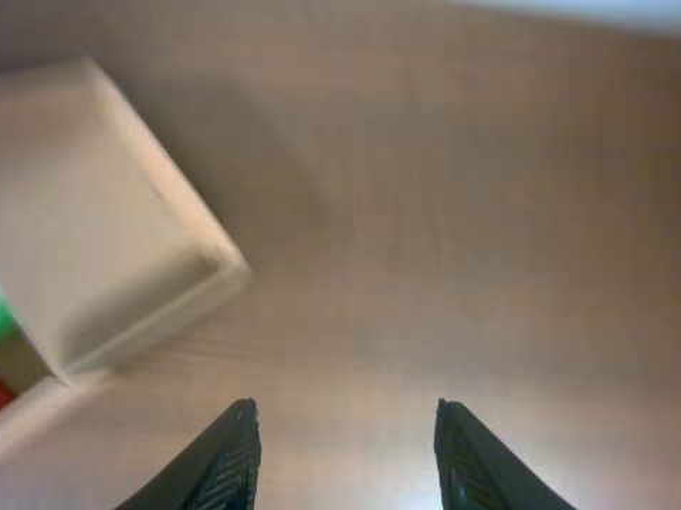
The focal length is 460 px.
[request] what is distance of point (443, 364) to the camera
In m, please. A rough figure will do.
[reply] ~0.42 meters.
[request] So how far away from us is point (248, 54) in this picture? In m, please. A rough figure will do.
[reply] ~0.46 meters.
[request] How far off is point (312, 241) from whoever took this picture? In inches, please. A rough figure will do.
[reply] ~17 inches.
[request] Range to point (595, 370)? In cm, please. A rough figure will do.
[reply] ~44 centimeters.
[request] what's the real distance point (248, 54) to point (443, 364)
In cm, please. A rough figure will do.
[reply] ~36 centimeters.
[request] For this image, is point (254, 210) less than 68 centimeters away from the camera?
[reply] Yes.
